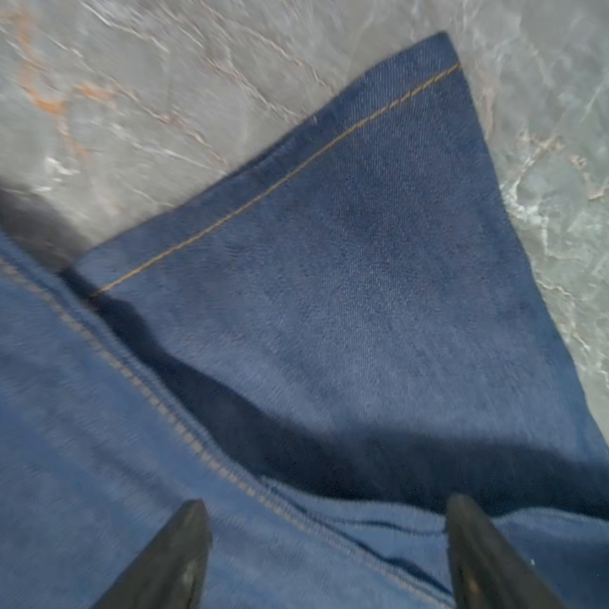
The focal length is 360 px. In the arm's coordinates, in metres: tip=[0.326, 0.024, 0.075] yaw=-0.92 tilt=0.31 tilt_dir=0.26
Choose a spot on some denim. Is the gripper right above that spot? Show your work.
Denim: pixel (300, 355)
Spot straight below the gripper: (295, 415)
Gap right in the image ~ 0.002 m
Gap up in the image ~ 0.025 m
Image right, in the arm's axes = (cos(yaw), sin(yaw)) = (cos(-0.92), sin(-0.92)) = (0.606, -0.796)
Image up, in the arm's axes = (-sin(yaw), cos(yaw)) = (0.796, 0.606)
Move = gap right * image right + gap up * image up = 0.002 * (0.606, -0.796) + 0.025 * (0.796, 0.606) = (0.021, 0.014) m
New position = tip + move = (0.326, 0.024) + (0.021, 0.014) = (0.347, 0.038) m
Distance to move = sqrt(0.021**2 + 0.014**2) = 0.025 m
Lined up (within 0.02 m)? 0.025 >= 0.02, so no
